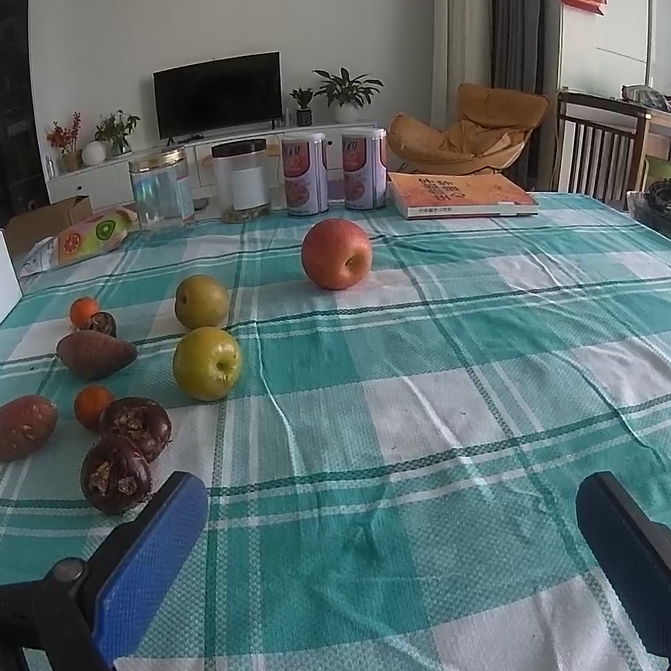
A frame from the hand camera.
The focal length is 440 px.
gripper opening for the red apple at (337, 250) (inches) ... 2.6
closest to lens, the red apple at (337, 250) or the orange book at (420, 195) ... red apple
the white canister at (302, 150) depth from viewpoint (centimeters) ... 55.3
